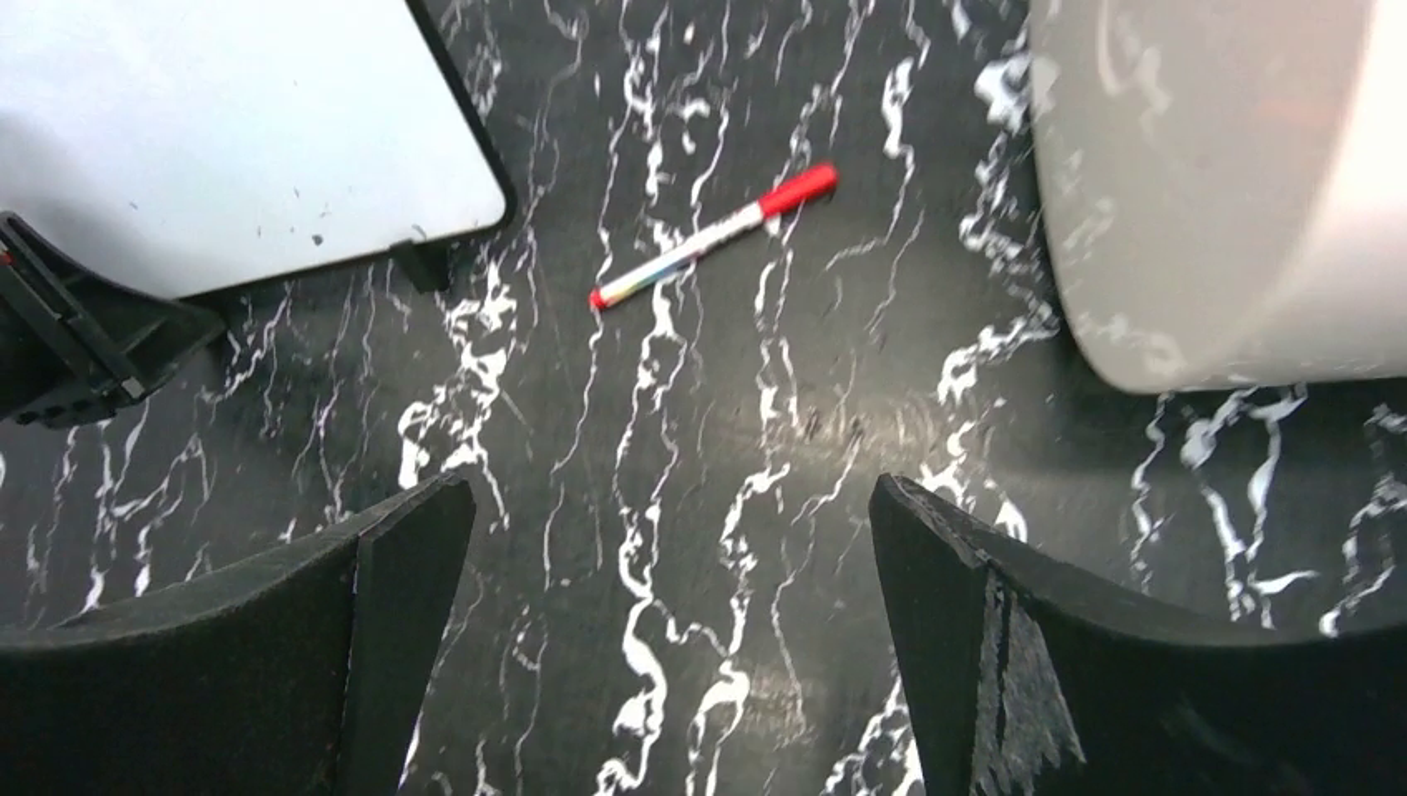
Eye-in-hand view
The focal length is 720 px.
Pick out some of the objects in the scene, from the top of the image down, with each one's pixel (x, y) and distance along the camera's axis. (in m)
white board: [170, 148], 0.316 m
red and white marker: [822, 178], 0.362 m
white plastic container: [1223, 186], 0.171 m

